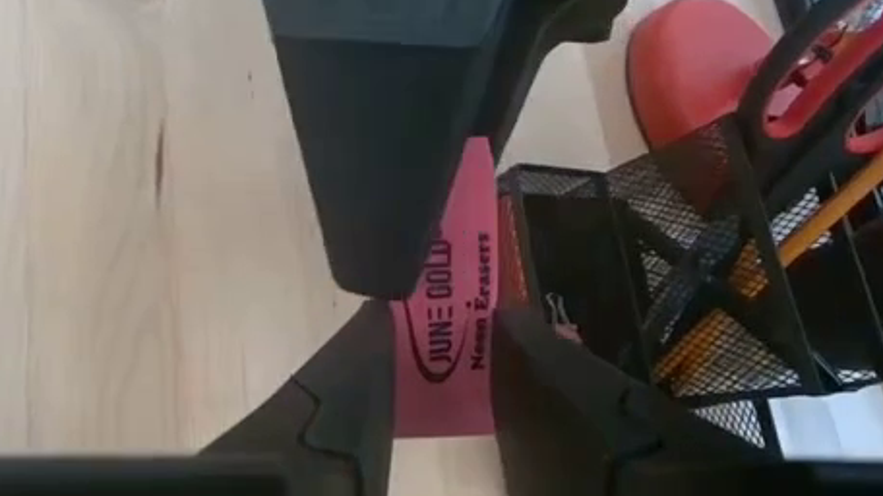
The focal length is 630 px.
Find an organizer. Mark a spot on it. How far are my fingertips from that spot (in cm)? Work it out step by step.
Where the fingertips would meet: pixel (428, 344), depth ~ 10.9 cm
Organizer: pixel (630, 237), depth ~ 27.2 cm
Forward = object depth - fingertip depth = 27.2 - 10.9 = 16.3 cm
Right of the fingertips ~ 10.3 cm
Down from the fingertips ~ -1.8 cm
Distance = sqrt(forward**2 + right**2 + down**2) = sqrt(16.3**2 + 10.3**2 + (-1.8)**2) = 19.4 cm
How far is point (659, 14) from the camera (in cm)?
37.6
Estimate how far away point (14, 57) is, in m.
0.208
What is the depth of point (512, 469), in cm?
8.7
